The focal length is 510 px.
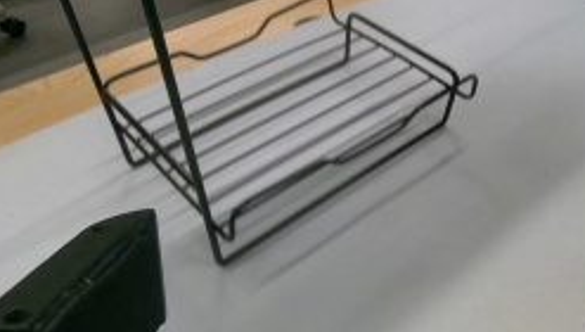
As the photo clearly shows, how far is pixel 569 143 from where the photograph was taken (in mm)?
354

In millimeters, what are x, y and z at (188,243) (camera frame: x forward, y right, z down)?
(298, -60, 45)

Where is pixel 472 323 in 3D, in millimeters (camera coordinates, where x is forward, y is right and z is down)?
(254, 93, 81)

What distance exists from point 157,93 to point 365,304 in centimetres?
23.4

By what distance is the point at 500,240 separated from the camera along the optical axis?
29.3 centimetres

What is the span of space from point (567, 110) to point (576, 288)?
0.548 feet

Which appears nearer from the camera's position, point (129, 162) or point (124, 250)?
point (124, 250)

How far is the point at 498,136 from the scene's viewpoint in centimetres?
36.1

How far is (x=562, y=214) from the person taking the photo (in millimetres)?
307

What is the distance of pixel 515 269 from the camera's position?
27.9 centimetres

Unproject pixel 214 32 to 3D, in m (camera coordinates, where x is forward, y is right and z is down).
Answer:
(0.507, -0.074, -0.128)

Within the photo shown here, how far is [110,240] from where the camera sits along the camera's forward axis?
0.082 m

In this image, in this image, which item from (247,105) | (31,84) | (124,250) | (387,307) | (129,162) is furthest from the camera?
(31,84)

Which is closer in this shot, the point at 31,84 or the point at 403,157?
the point at 403,157

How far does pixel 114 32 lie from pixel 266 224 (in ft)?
4.914

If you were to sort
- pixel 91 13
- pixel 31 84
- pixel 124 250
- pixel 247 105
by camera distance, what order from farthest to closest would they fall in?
pixel 91 13, pixel 31 84, pixel 247 105, pixel 124 250

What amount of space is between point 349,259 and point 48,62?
1.472 m

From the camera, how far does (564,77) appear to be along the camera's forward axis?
16.26 inches

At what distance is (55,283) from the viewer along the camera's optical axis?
70 mm

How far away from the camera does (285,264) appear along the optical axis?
28.5 centimetres

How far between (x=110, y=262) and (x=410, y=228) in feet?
0.805

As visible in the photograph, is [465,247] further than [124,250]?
Yes

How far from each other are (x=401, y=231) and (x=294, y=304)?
0.262 feet
